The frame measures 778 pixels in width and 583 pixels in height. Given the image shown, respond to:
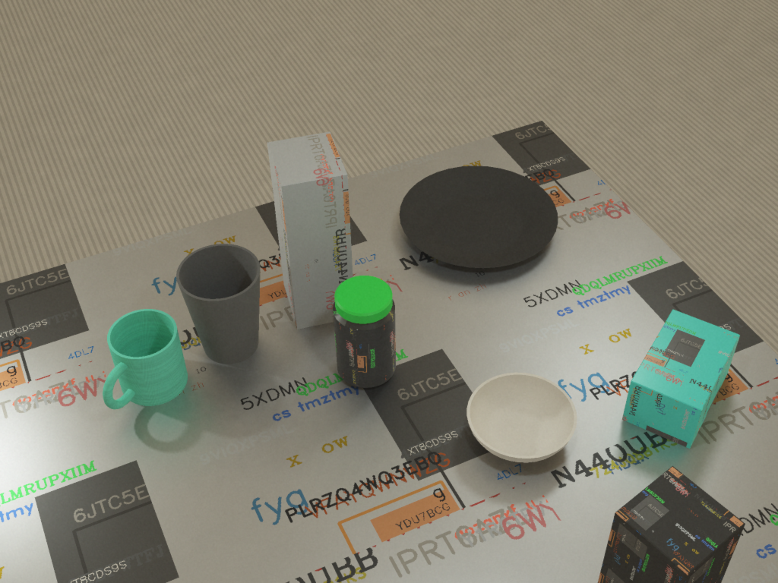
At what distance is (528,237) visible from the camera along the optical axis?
50.46 inches

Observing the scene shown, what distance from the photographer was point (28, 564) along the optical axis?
97.3cm

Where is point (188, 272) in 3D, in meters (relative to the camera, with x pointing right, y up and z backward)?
(-0.216, 0.021, -1.116)

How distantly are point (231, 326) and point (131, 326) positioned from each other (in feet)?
0.36

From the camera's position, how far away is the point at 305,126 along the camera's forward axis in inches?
120.58

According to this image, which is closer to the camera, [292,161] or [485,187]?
[292,161]

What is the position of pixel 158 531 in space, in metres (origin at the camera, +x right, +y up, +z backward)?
(-0.223, -0.232, -0.997)

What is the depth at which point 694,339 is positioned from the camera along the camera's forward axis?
3.547 feet

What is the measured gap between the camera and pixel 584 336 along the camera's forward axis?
1.17 metres

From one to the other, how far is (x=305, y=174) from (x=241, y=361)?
23.6 centimetres

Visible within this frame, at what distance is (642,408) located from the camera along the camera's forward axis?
105.8cm

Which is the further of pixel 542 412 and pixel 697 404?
pixel 542 412

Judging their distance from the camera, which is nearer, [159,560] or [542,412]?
[159,560]

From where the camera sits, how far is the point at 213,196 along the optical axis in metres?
2.83

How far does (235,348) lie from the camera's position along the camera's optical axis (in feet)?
3.70

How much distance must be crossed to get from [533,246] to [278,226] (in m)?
0.32

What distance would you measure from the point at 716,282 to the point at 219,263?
5.727 ft
